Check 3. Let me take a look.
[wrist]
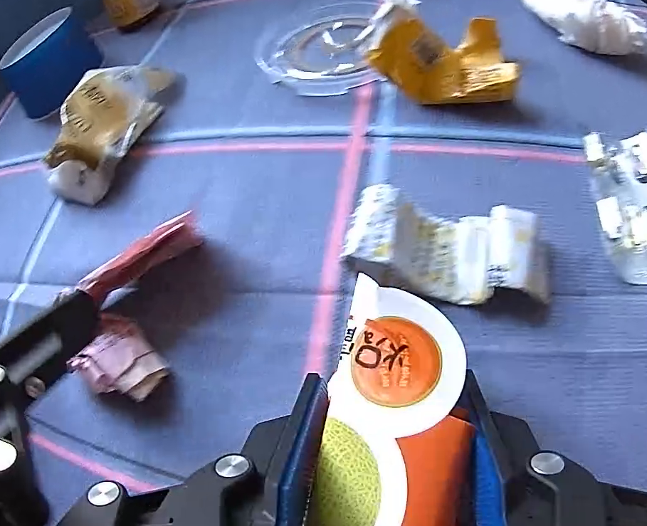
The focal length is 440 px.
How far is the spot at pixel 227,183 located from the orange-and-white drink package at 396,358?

~12.3 centimetres

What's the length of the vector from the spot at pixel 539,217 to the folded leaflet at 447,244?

~4.0 centimetres

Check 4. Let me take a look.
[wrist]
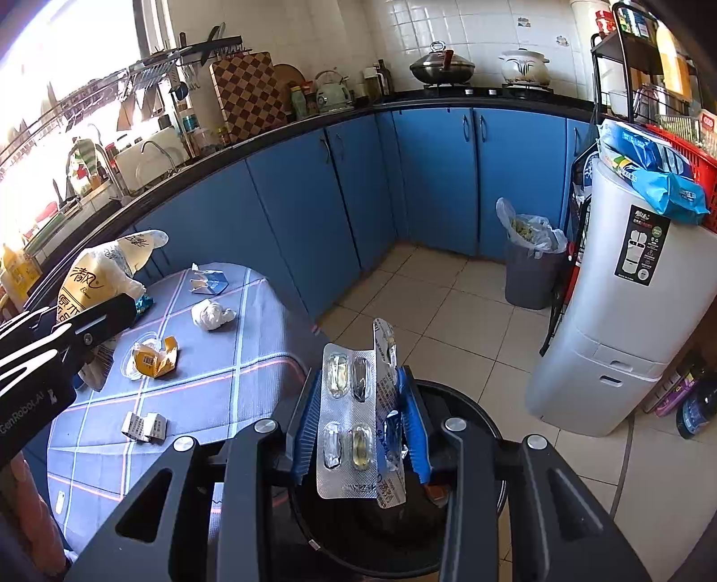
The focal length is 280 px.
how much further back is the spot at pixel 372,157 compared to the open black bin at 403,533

~79.9 centimetres

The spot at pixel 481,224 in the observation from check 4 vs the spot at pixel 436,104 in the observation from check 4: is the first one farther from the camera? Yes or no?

Yes

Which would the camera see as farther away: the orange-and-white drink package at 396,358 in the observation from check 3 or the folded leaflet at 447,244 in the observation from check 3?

The folded leaflet

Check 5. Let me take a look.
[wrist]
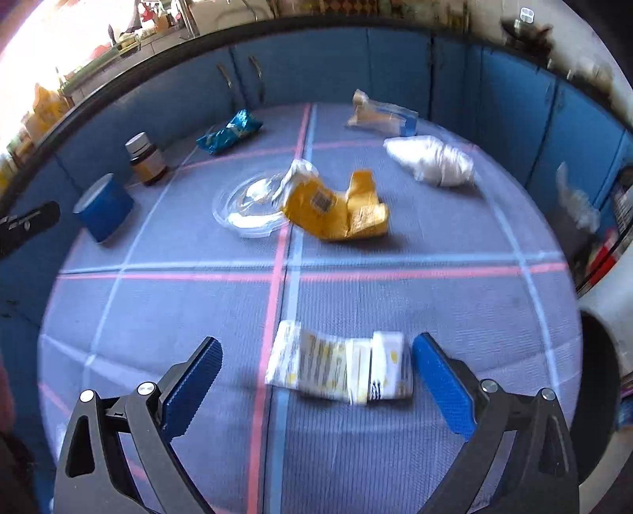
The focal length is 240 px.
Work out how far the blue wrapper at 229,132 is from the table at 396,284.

~26.2 centimetres

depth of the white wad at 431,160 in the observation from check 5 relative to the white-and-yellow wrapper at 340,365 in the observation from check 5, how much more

~5.7 centimetres

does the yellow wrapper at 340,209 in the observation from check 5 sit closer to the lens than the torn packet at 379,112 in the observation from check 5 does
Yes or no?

Yes

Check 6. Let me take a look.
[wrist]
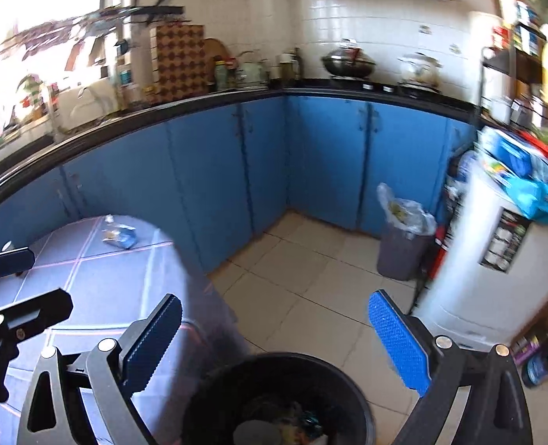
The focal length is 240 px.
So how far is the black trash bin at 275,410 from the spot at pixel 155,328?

~43.6 centimetres

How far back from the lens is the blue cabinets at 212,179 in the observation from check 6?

~94.4 centimetres

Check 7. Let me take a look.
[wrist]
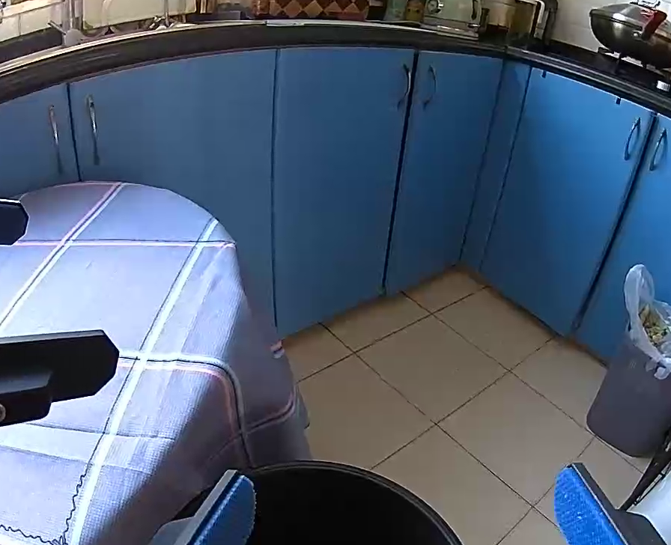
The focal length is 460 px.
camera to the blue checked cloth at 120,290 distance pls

~37.5 centimetres

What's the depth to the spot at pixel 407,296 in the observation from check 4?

~120.5 centimetres

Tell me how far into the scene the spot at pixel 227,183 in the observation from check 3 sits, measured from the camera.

~18.9 centimetres

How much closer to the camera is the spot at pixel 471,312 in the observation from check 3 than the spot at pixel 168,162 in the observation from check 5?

15.2 centimetres

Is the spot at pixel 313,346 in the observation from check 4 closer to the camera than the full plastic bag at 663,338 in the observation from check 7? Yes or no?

Yes

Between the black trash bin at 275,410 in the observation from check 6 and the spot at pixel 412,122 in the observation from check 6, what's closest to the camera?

The black trash bin at 275,410 in the observation from check 6

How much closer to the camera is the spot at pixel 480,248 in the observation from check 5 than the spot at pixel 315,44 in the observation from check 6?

120.0 centimetres

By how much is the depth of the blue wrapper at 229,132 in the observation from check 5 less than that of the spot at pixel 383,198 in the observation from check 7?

89.7 centimetres

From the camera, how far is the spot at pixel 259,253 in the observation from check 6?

~125.1 centimetres

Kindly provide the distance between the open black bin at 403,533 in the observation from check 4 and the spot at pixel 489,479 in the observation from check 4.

~42.7 centimetres

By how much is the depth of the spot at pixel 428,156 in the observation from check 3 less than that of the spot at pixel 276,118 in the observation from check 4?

88.5 centimetres

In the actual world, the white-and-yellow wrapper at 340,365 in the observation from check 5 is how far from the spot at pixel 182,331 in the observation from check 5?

~10.1 centimetres

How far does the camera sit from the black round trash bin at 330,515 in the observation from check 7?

~34.1 centimetres

